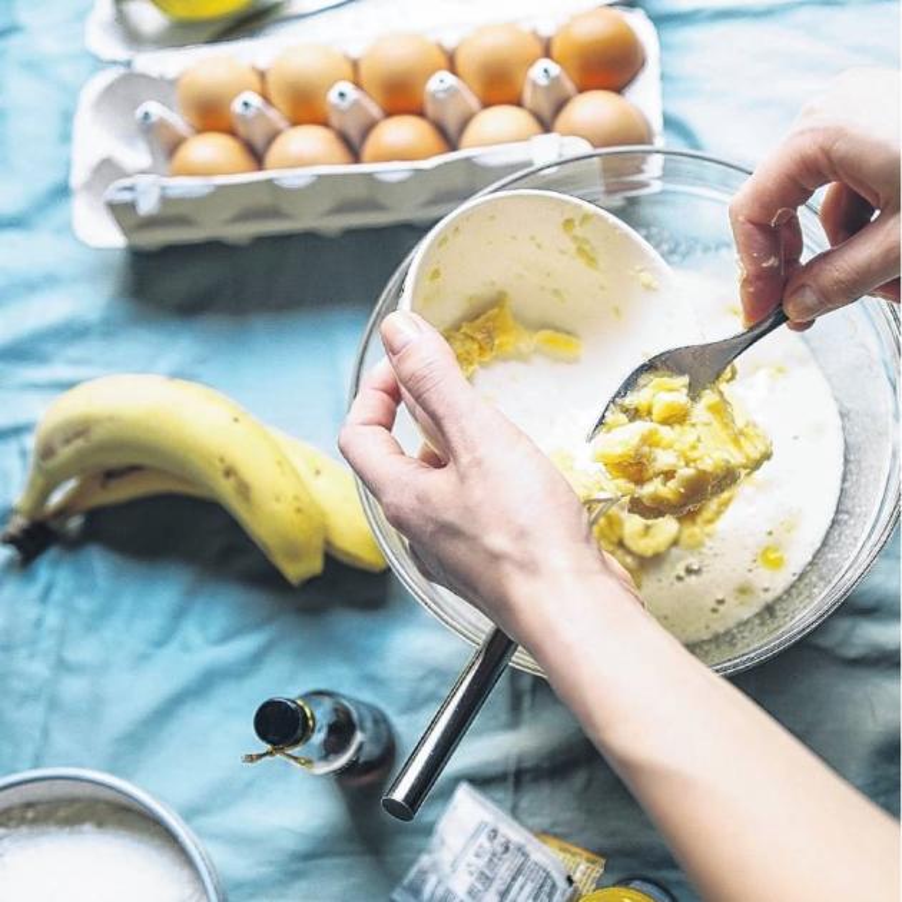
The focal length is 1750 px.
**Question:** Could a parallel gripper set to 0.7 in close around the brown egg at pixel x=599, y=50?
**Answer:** No

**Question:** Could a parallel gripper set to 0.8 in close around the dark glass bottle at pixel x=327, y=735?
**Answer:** No

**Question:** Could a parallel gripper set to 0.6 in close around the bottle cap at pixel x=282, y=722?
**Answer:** No

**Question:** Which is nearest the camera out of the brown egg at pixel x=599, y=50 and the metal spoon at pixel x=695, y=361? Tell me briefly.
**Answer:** The metal spoon.

